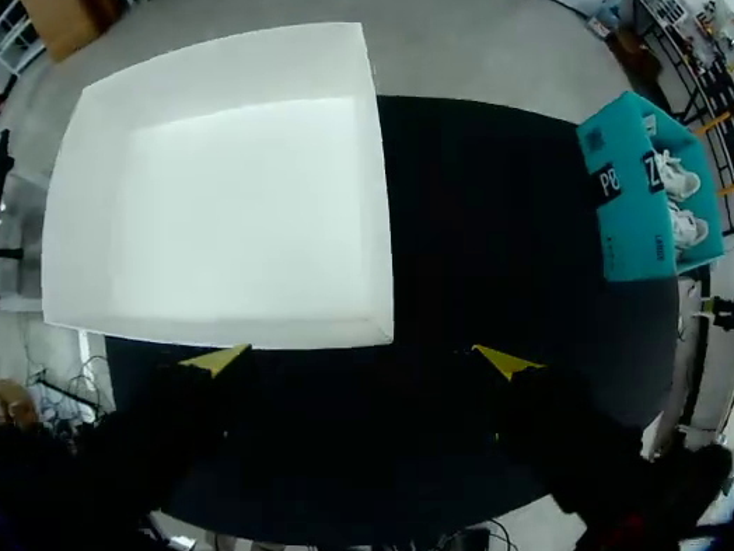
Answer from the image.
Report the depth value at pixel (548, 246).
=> The estimated depth of pixel (548, 246) from the camera is 0.379 m.
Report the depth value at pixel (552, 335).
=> The estimated depth of pixel (552, 335) from the camera is 0.373 m.
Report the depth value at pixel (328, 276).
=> The estimated depth of pixel (328, 276) from the camera is 0.339 m.
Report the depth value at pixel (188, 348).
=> The estimated depth of pixel (188, 348) from the camera is 0.324 m.
